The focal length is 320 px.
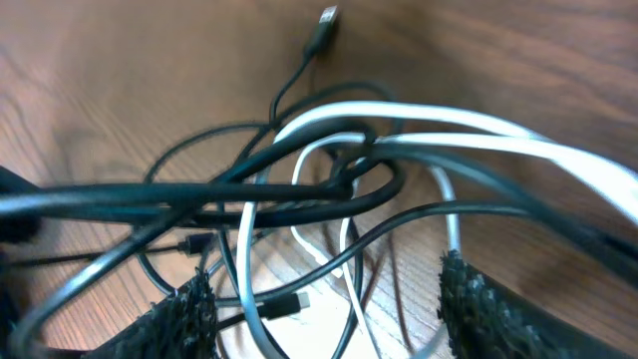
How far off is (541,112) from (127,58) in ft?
1.293

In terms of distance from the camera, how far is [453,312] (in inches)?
2.84

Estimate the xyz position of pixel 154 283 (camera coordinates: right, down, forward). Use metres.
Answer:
(-0.131, 0.086, 0.261)

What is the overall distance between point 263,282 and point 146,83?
246 mm

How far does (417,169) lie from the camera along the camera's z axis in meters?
0.195

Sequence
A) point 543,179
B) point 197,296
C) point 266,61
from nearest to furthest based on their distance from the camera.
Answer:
point 197,296, point 543,179, point 266,61

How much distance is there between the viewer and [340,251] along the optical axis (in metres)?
0.202

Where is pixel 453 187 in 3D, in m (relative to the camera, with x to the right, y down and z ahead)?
(0.078, 0.006, 0.184)

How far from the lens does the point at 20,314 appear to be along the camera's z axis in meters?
0.332

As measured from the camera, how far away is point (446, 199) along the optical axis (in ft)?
0.601

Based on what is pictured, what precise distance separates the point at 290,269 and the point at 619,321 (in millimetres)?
167

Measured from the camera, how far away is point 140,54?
1.147 ft

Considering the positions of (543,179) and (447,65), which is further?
(447,65)

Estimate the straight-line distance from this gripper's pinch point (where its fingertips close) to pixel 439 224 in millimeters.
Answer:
112

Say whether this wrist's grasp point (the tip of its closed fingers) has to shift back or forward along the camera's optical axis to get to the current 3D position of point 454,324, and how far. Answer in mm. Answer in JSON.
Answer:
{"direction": "back", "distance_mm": 23}

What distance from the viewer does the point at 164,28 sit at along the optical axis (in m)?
0.341

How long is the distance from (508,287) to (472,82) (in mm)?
117

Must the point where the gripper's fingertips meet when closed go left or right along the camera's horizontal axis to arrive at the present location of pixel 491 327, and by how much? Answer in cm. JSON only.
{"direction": "right", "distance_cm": 3.6}

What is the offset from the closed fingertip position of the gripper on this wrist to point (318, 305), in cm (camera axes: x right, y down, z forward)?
(0.2, 4.4, 10.6)

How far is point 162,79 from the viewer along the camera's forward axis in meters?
0.321

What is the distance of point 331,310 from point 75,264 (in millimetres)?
272

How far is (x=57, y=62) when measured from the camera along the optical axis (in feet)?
1.405

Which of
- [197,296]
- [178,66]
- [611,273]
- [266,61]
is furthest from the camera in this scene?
[178,66]

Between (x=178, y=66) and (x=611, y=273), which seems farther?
(x=178, y=66)

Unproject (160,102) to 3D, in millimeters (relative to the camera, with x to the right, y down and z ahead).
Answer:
(-151, -74, 314)

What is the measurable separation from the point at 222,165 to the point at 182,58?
0.132 meters

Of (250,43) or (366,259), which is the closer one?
(366,259)
